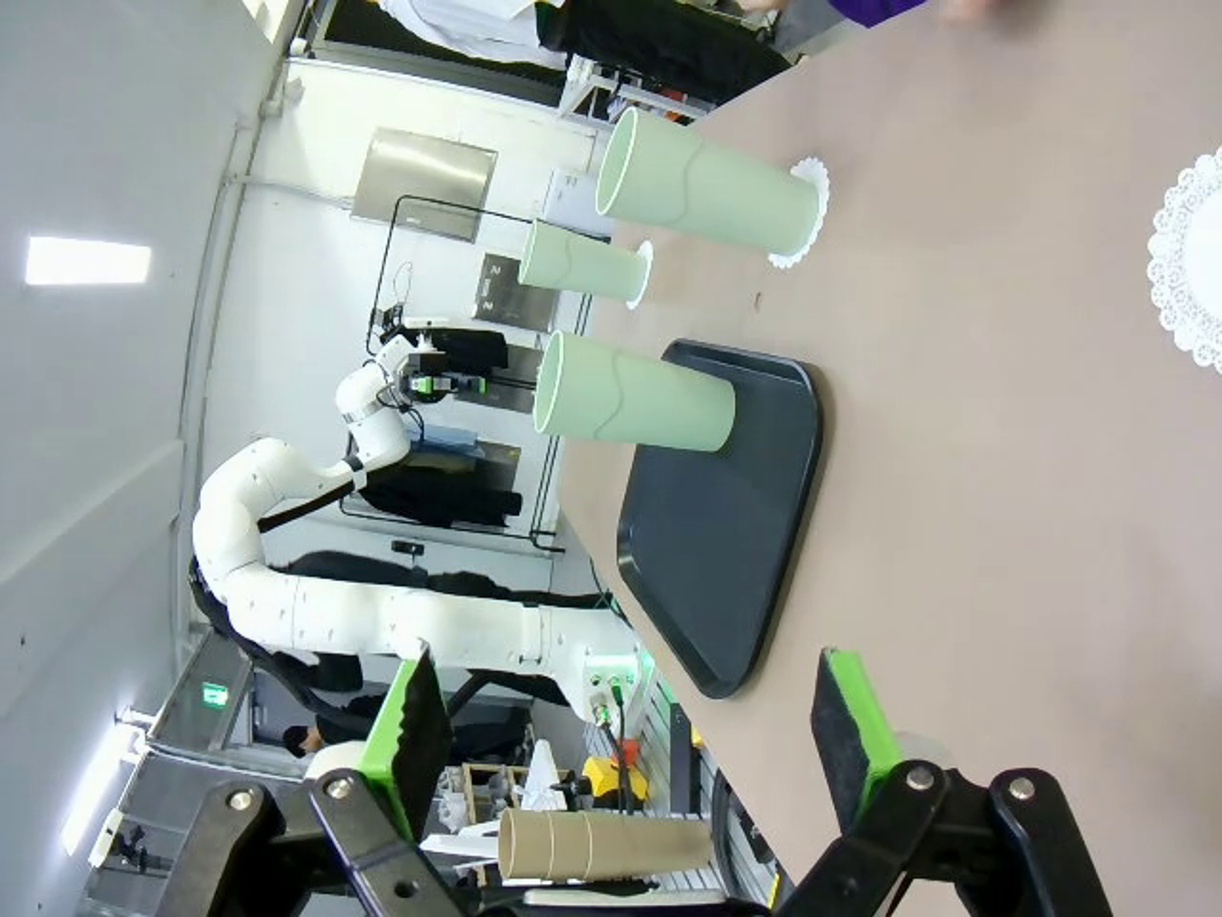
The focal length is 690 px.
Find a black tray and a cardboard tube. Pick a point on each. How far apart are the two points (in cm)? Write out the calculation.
Black tray: pixel (711, 520), depth ~ 59.1 cm
Cardboard tube: pixel (545, 845), depth ~ 69.4 cm
Offset across the image ~ 40.6 cm
Depth offset = 69.4 - 59.1 = 10.3 cm
Total distance = sqrt(offset across the image**2 + depth offset**2) = sqrt(40.6**2 + 10.3**2) = 41.9 cm
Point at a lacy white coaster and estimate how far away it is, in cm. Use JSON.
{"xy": [1186, 243], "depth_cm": 20.1}
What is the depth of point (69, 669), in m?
2.339
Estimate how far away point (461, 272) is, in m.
4.017
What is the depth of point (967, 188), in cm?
33.8
